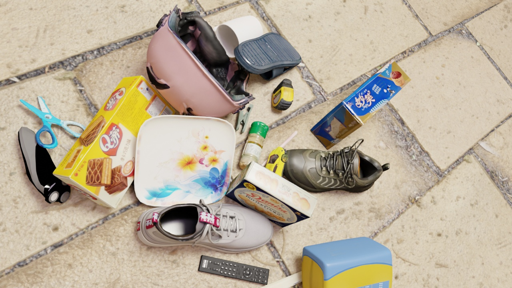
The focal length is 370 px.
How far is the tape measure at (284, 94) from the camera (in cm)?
86.4
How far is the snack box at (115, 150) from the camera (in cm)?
68.6
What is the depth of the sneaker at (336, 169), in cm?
79.8
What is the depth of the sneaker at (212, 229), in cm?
68.0
